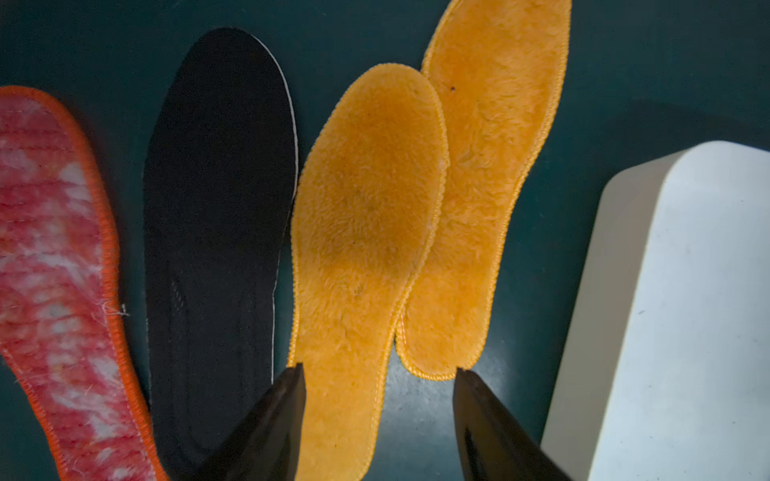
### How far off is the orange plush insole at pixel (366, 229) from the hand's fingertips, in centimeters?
approximately 7.1 cm

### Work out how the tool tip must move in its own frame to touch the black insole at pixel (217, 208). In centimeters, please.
9.0 cm to the left, 3.3 cm up, 7.5 cm forward

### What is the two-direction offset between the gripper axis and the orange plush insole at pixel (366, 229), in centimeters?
0.8 cm to the left, 2.6 cm up

